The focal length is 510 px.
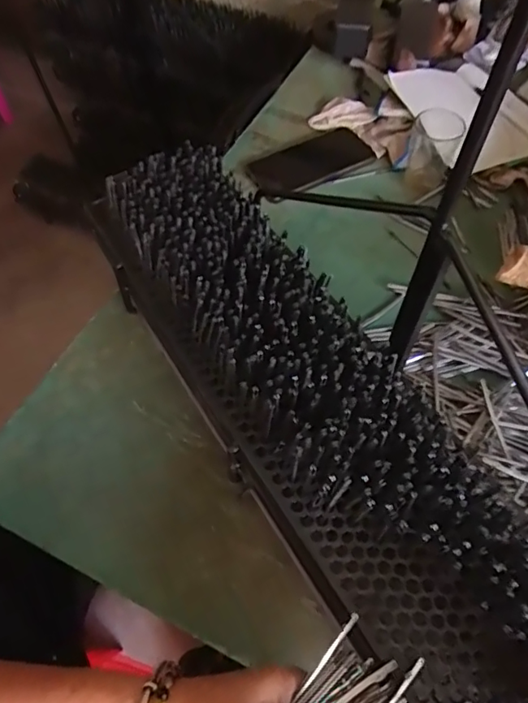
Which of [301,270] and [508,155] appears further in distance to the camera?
[508,155]

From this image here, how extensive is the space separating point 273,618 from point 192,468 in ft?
0.45

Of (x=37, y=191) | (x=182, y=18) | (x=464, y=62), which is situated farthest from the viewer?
(x=37, y=191)

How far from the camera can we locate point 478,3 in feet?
2.69

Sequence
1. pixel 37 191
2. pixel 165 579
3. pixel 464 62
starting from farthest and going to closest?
pixel 37 191 > pixel 464 62 > pixel 165 579

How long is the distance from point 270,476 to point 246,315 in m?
0.12

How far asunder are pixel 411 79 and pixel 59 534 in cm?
72.0

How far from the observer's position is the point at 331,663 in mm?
292

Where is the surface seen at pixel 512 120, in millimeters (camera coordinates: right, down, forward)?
(322, -299, 666)

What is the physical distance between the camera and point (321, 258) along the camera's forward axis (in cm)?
59.4

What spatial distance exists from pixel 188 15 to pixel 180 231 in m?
0.87

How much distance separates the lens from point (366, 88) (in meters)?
0.76

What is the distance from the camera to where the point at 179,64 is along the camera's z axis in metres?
1.14

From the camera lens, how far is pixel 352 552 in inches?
13.41

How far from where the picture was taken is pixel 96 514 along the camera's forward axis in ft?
1.46

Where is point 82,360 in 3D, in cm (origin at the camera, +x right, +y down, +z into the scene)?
(-18.8, 1.0, 53.2)

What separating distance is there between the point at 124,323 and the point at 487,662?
43.3cm

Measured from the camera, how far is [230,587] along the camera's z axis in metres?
0.41

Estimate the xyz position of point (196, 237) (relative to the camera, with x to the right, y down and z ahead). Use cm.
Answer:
(-5.9, -9.9, 44.5)

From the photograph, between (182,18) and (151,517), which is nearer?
(151,517)

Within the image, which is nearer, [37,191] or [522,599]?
[522,599]

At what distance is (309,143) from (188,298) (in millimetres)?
380

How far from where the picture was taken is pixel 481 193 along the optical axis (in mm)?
643
